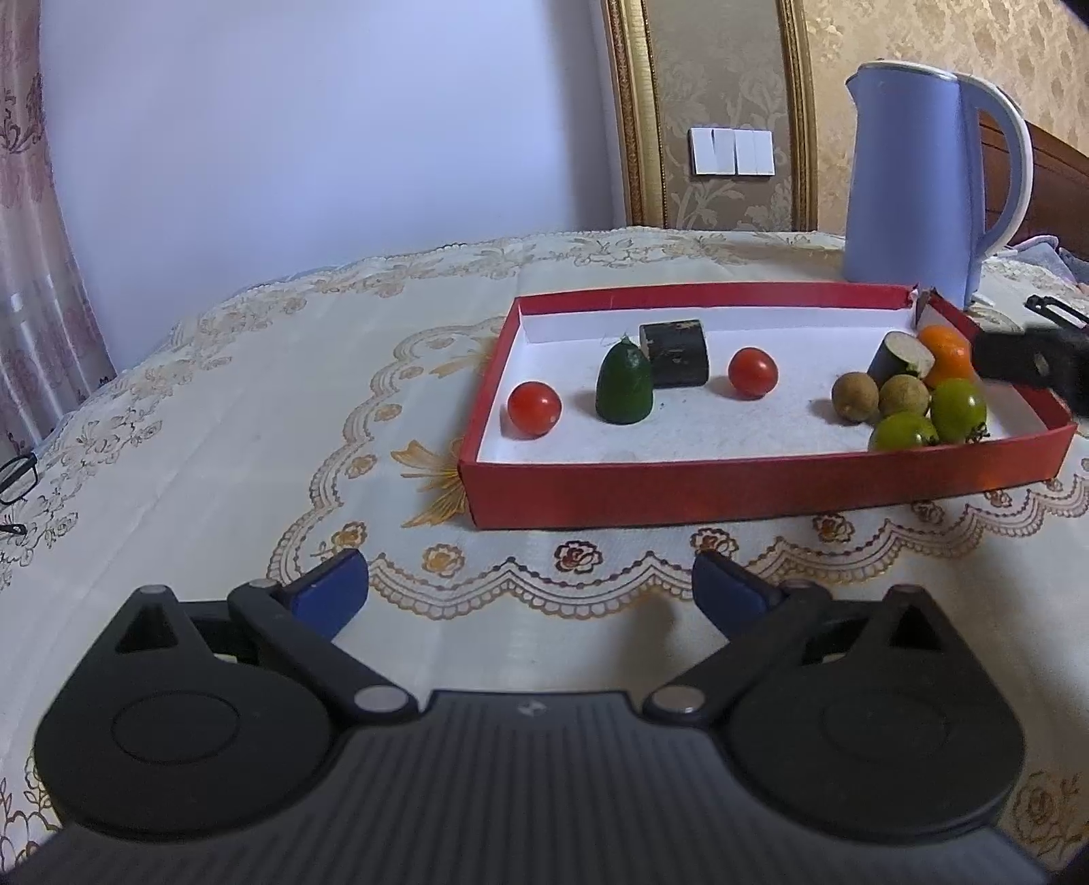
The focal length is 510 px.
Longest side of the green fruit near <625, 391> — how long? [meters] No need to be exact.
0.04 m
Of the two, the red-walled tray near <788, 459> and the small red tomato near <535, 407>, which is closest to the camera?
the red-walled tray
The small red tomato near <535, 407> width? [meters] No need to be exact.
0.03 m
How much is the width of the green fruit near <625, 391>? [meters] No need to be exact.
0.03 m
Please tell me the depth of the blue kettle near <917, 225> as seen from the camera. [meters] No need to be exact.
0.32 m
